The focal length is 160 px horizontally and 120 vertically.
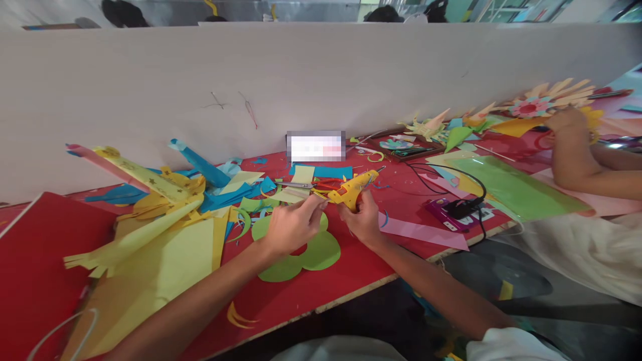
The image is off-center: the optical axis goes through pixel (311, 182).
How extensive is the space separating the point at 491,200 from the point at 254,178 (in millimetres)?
701

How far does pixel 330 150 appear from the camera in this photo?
1.877 ft

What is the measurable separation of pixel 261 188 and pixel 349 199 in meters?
0.295

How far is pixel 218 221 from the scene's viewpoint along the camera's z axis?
1.322ft

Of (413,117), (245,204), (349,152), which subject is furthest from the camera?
(413,117)

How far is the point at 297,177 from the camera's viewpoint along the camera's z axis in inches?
19.96

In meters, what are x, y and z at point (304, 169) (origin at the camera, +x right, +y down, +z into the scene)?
(-0.023, -0.059, 0.543)

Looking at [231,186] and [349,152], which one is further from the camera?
[349,152]

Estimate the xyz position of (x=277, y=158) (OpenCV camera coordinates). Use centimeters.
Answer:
(-12.6, -11.5, 58.6)

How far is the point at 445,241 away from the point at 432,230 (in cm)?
3.5

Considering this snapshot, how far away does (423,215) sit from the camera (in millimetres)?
411

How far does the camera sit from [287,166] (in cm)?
55.7

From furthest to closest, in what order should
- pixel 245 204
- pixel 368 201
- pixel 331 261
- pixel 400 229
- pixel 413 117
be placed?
pixel 413 117 → pixel 245 204 → pixel 400 229 → pixel 331 261 → pixel 368 201

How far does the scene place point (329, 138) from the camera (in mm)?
564

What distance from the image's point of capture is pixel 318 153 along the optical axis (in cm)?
57.0

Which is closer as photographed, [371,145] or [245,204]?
[245,204]

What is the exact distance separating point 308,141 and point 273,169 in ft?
0.578

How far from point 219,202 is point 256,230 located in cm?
16.5

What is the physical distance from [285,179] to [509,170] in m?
0.783

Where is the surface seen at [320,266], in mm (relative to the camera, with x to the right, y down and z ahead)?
(19, 223, 319)

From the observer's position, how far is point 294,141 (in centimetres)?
55.1

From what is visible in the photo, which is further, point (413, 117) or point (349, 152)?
point (413, 117)

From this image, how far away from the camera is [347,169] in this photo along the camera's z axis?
0.536 meters
